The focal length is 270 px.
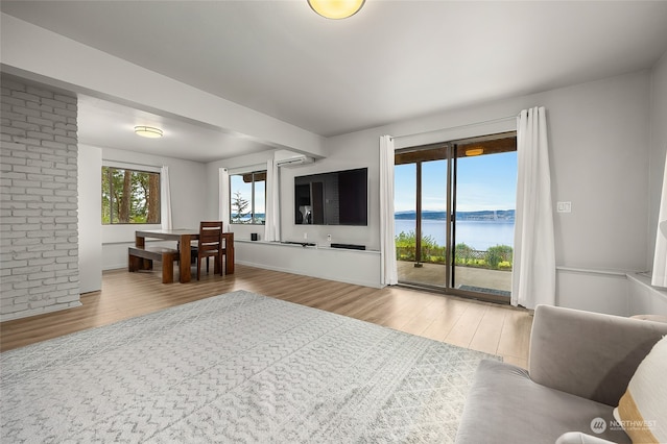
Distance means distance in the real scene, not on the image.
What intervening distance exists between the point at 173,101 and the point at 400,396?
3.52 metres

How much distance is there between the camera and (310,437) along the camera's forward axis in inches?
52.6

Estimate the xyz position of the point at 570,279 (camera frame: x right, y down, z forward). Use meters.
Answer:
(2.67, 0.65, 3.02)

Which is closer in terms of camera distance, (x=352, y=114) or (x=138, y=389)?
(x=138, y=389)

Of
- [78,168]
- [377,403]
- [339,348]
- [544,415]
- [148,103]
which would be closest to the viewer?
[544,415]

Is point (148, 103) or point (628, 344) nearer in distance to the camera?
point (628, 344)

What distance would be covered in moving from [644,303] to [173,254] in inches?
236

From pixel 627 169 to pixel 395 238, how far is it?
8.89 feet

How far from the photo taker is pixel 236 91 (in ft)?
10.7

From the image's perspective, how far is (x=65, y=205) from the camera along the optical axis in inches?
129

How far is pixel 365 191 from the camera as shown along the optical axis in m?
4.58

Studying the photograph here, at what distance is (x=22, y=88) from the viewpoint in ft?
9.69

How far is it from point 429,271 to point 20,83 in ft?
20.5

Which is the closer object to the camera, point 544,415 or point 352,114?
point 544,415

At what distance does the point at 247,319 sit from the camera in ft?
9.58

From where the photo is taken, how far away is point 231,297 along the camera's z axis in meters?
3.69

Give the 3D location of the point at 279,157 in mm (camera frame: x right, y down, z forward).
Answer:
(-1160, -1367, 5721)

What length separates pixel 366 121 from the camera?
4289 millimetres

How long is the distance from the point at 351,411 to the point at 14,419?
5.98ft

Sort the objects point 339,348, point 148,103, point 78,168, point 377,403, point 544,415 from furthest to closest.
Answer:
point 78,168 → point 148,103 → point 339,348 → point 377,403 → point 544,415

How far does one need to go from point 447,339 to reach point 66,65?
163 inches

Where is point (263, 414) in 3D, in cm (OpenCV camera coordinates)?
(-39, 107, 150)

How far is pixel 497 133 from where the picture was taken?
356 cm
